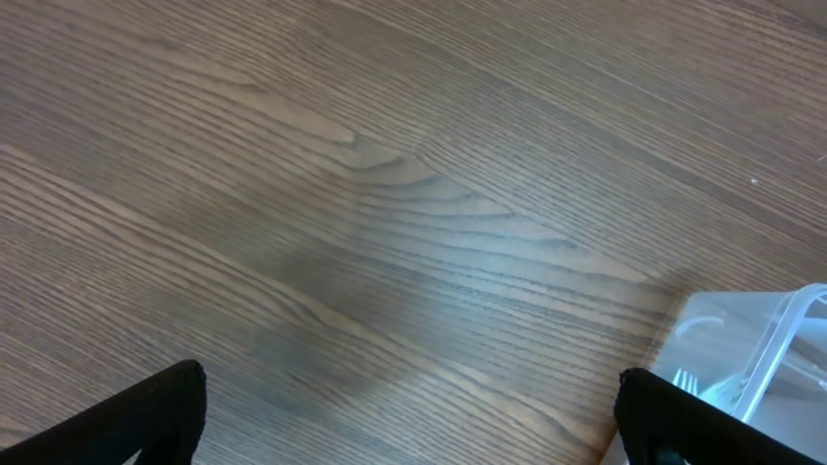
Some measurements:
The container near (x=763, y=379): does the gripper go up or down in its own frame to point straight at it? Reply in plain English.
Move down.
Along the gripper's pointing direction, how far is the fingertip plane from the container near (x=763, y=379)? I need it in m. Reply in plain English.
Around 0.093 m to go.
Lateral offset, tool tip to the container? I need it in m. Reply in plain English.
Roughly 0.185 m right for the container.
